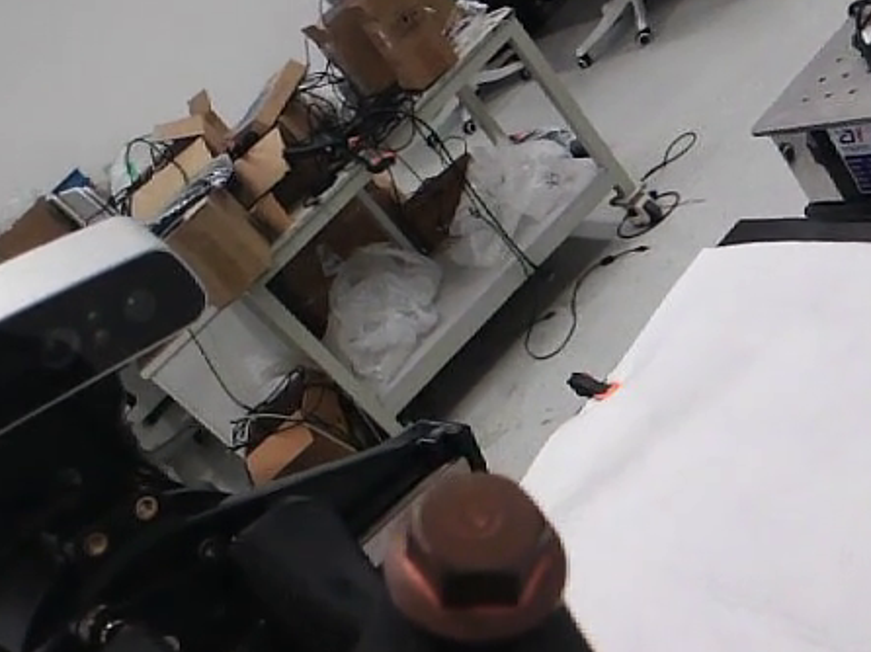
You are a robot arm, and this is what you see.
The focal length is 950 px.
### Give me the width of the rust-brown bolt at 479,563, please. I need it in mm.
18 mm

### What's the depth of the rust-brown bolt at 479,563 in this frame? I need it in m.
0.099 m

